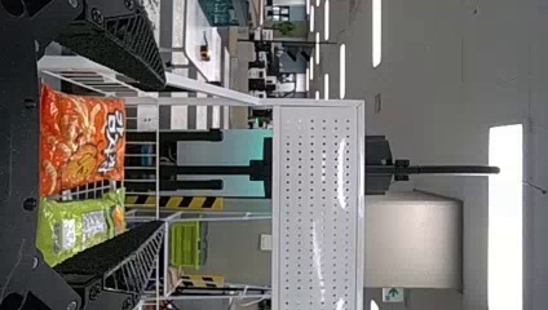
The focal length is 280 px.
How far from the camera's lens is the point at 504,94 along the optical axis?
179.2 cm

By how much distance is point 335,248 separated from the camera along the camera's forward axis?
594 mm

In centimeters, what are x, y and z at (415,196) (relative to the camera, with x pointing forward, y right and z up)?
(239.3, 121.4, -37.1)

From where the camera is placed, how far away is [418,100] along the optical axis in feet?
9.72

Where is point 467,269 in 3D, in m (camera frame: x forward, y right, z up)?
(2.145, 1.495, -0.895)

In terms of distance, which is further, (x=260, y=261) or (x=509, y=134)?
(x=260, y=261)

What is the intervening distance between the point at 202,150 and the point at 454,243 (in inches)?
86.27

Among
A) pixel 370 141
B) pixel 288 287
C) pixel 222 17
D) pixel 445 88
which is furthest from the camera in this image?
pixel 445 88

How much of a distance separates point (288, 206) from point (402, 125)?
3.13 meters

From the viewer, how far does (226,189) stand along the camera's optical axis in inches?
92.52

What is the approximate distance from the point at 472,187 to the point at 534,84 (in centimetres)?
85.6

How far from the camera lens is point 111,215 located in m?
0.49

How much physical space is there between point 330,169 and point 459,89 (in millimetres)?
2252

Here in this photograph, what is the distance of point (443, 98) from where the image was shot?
2.49 metres

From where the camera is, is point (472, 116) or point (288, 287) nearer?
point (288, 287)

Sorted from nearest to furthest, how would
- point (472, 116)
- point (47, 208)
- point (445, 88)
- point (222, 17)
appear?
point (47, 208) < point (222, 17) < point (472, 116) < point (445, 88)

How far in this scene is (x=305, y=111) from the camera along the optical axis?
1.947ft

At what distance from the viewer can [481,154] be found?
2.00m

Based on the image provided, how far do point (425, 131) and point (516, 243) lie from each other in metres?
1.39

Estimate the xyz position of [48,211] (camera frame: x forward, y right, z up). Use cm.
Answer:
(38.4, -31.3, -8.0)

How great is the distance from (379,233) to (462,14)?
190.3 centimetres

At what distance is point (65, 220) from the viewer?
1.279 ft
